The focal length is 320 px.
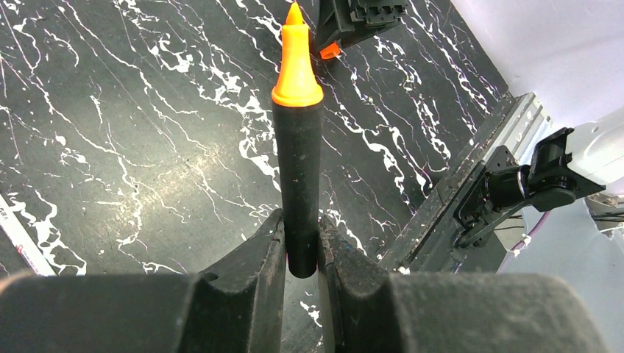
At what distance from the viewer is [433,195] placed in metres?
0.461

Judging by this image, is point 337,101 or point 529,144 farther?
point 529,144

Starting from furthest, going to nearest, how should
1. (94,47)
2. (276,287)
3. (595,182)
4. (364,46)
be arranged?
(364,46), (595,182), (94,47), (276,287)

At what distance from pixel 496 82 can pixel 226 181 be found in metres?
0.570

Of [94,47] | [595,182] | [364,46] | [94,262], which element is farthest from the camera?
[364,46]

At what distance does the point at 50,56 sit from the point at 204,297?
346 millimetres

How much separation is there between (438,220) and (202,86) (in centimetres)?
36.0

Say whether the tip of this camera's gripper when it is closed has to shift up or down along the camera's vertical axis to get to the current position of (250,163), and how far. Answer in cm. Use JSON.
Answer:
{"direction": "up", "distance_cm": 3.5}

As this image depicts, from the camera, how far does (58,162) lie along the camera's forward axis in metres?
0.264

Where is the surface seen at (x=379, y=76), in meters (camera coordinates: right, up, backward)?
(0.107, 0.150, -0.465)

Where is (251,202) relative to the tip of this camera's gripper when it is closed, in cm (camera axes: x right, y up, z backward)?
(-5.5, -0.6, -18.4)

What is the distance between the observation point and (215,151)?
32.8 cm

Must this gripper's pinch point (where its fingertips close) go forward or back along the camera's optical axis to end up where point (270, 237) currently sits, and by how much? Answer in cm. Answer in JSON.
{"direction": "back", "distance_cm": 4.2}

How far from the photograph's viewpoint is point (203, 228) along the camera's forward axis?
1.002ft

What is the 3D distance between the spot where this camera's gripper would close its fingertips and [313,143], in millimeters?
58

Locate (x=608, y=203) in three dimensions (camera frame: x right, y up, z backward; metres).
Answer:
(0.630, -0.050, -0.655)

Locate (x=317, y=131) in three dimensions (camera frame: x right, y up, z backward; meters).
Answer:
(0.003, 0.015, -0.098)

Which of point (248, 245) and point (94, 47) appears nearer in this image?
point (248, 245)

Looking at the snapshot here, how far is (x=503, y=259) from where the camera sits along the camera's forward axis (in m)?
0.497

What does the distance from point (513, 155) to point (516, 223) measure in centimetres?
13.3

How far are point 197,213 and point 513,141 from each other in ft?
1.893

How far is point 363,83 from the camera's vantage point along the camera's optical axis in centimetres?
44.7

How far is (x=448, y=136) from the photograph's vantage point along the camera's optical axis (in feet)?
1.666

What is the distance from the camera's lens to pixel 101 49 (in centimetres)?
30.0

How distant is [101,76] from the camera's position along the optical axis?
294mm

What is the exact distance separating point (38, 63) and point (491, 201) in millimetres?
579

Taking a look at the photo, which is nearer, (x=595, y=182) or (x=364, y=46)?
(x=595, y=182)
